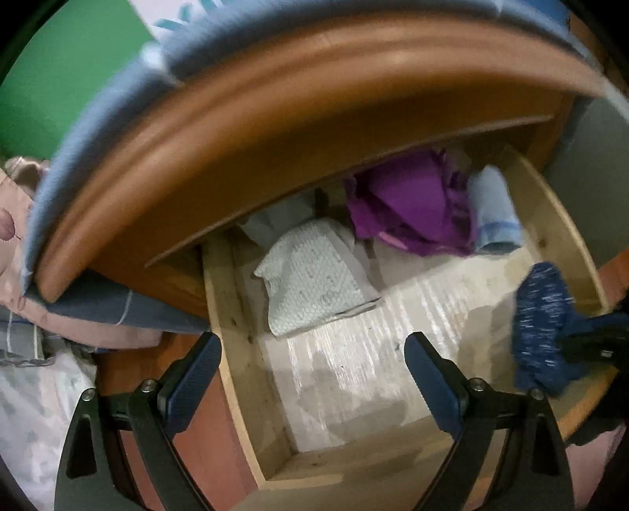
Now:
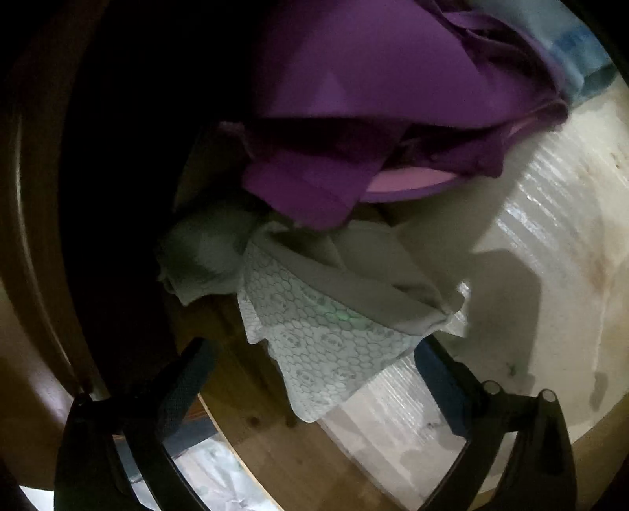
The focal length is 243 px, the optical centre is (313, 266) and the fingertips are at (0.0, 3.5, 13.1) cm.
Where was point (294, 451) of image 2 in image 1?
[247, 356]
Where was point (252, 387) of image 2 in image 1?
[238, 302]
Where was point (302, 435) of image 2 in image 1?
[253, 350]
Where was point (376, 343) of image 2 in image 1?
[350, 290]
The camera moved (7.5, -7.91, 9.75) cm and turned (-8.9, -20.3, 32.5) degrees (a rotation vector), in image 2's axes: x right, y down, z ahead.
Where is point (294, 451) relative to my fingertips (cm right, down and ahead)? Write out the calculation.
Same point in image 1: (247, 356)
Lens distortion: too large to triangulate
Depth ~ 13.6 cm
Right of the camera ~ -1.4 cm
Down from the camera ~ 13.2 cm
Offset = (right, down, depth) - fingertips = (-1.4, 13.2, 13.6) - (0.0, 3.5, 13.1) = (-1.4, 9.7, 0.5) cm
Would closing now pinch that exact spot? no
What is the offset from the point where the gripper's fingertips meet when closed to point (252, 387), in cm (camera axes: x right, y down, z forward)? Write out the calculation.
Same point in image 1: (238, 302)
Lens distortion: too large to triangulate
Depth ~ 16.4 cm
Right of the camera ~ -4.6 cm
Down from the camera ~ 9.2 cm
Offset = (right, down, depth) - fingertips = (-4.6, 9.2, 16.4) - (0.0, 3.5, 13.1) = (-4.6, 5.7, 3.3) cm
Would closing now pinch that exact spot? no
